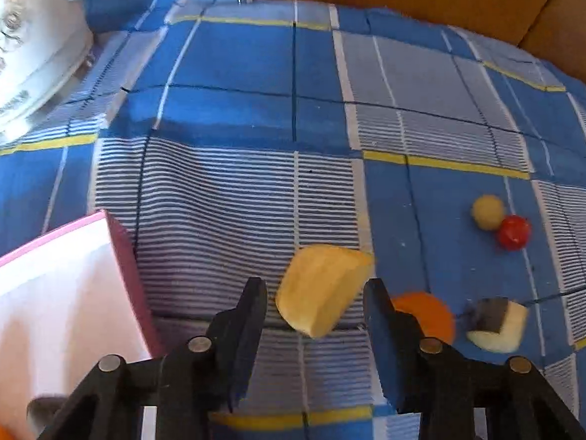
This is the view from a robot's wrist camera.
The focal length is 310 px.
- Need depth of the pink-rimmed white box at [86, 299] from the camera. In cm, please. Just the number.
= 12.6
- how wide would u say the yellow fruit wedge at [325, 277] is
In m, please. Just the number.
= 0.035
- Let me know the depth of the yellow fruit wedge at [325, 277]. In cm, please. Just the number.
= 13.5
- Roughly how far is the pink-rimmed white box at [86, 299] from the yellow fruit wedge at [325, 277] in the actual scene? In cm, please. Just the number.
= 12.8
